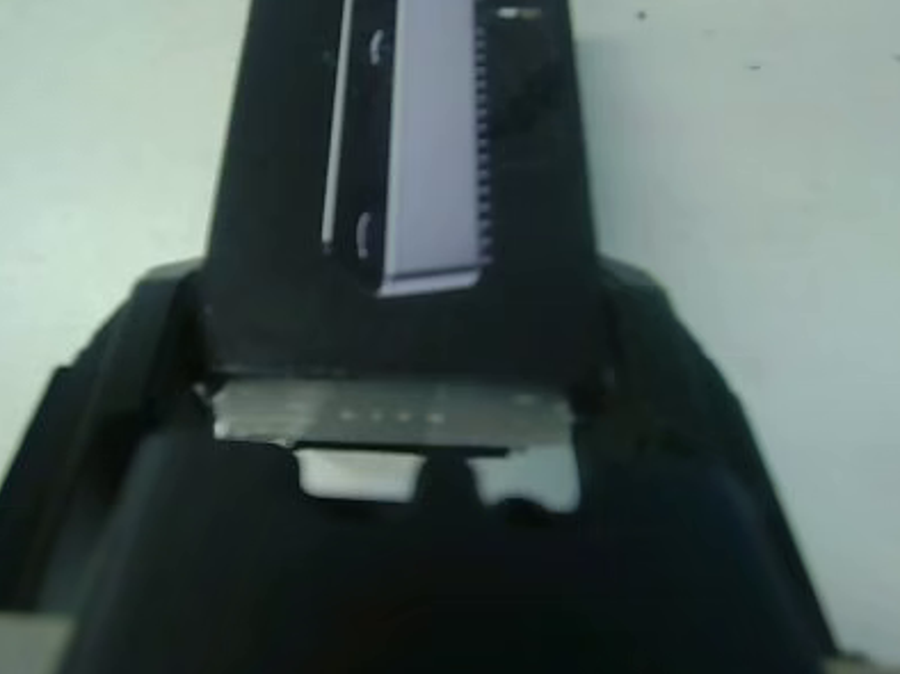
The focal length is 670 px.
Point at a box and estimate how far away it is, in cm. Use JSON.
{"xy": [403, 236], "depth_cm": 9.5}
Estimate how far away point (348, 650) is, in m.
0.045
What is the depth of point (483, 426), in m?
0.097
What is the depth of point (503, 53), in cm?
10.8
